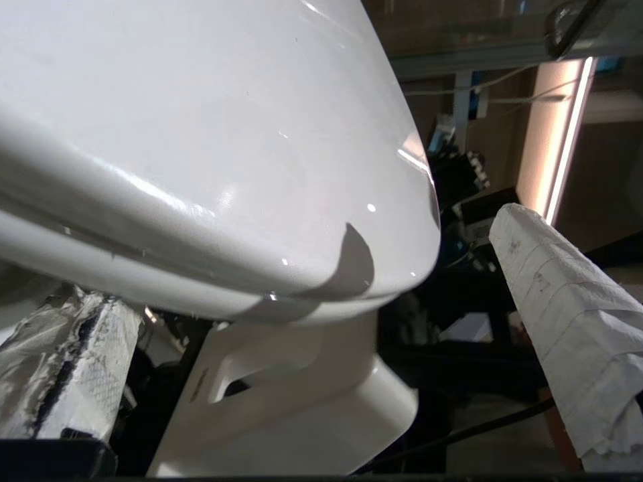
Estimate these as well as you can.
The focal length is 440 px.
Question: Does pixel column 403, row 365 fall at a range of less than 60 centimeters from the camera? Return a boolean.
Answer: true

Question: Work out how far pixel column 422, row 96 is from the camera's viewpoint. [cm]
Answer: Roughly 119.7 centimeters.

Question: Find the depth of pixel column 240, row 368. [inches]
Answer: Roughly 16.8 inches.

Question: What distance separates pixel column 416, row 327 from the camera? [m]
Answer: Estimated at 0.318 meters.

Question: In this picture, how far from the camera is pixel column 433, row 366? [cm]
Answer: It's about 29.6 centimeters away.

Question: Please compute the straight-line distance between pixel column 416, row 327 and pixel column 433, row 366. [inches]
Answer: Around 1.2 inches, point to point.

